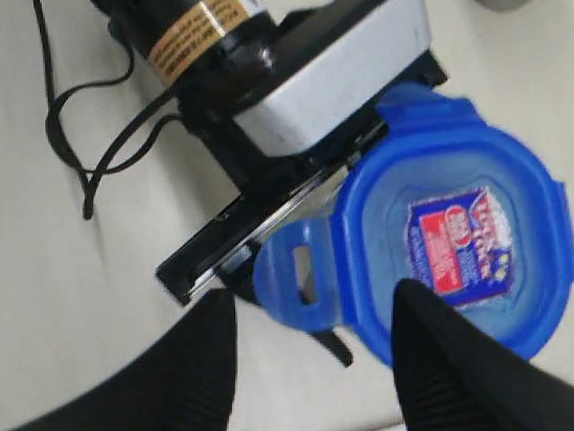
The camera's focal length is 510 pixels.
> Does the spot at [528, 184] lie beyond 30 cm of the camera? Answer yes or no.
No
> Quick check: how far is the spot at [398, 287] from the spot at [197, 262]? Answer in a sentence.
The distance separating the spot at [398, 287] and the spot at [197, 262] is roughly 13.0 cm.
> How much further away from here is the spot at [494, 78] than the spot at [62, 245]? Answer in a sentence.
The spot at [494, 78] is more remote from the camera than the spot at [62, 245] by 6.8 cm.
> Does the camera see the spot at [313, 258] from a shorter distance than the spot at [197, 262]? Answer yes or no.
Yes
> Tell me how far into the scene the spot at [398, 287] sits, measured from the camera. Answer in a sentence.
The spot at [398, 287] lies at roughly 11.3 cm from the camera.
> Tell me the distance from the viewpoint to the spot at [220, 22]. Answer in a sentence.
The picture puts the spot at [220, 22] at a depth of 17.6 cm.
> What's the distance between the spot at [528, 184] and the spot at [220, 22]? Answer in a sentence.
The spot at [528, 184] and the spot at [220, 22] are 11.9 cm apart.
